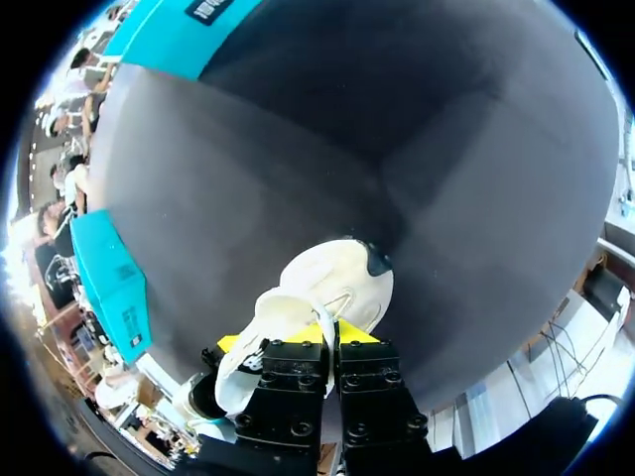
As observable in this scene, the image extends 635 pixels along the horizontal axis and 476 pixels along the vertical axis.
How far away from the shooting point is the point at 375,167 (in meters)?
0.181

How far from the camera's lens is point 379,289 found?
0.494 ft

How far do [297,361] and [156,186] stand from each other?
0.355 metres

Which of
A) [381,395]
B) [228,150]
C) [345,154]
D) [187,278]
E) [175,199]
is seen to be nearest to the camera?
[381,395]

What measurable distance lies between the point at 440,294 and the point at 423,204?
3.96 inches

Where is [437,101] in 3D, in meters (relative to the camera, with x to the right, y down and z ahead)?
(0.101, -0.137, 0.147)

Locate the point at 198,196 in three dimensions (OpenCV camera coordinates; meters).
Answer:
(-0.176, -0.062, 0.231)

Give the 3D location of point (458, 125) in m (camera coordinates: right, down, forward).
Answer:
(0.122, -0.114, 0.150)

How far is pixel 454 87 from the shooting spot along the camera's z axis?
137 millimetres

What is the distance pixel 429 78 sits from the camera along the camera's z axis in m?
0.140

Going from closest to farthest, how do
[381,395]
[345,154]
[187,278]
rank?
[381,395]
[345,154]
[187,278]

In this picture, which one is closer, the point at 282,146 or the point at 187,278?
the point at 282,146

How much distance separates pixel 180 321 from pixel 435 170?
1.677 ft

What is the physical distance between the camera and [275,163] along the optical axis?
19.9cm

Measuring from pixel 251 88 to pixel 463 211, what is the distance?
265 millimetres

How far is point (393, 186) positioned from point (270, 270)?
16.4 cm

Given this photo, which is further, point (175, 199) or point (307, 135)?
point (175, 199)

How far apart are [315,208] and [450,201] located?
0.442 ft

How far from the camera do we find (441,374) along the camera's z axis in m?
0.239

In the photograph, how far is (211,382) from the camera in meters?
0.255

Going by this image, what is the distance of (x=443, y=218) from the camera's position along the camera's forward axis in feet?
0.595

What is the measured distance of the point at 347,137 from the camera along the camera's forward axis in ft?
0.583

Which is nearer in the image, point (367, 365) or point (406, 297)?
point (367, 365)
